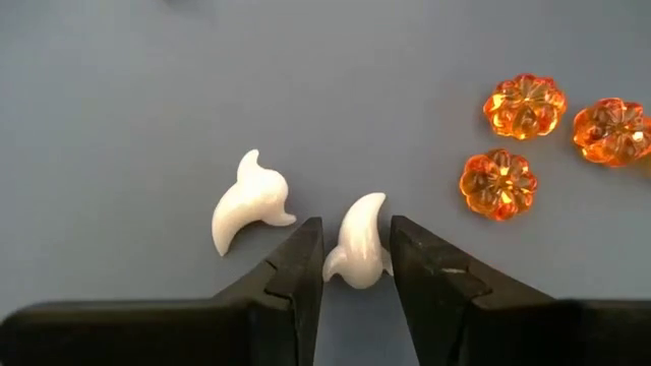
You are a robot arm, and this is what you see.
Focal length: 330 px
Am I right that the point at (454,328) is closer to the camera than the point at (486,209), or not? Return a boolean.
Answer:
true
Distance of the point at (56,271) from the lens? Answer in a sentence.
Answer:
From the viewpoint of this photo, the point at (56,271) is 10.8 cm away.
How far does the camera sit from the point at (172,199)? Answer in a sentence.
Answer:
The point at (172,199) appears at a camera distance of 11.3 cm.
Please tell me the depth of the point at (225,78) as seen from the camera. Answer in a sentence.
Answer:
The photo places the point at (225,78) at a depth of 12.2 cm.
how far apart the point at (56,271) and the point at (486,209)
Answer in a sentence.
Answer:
Between the point at (56,271) and the point at (486,209), the distance is 14.2 cm.
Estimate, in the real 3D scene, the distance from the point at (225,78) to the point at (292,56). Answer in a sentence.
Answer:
The point at (225,78) and the point at (292,56) sit about 2.6 cm from each other.
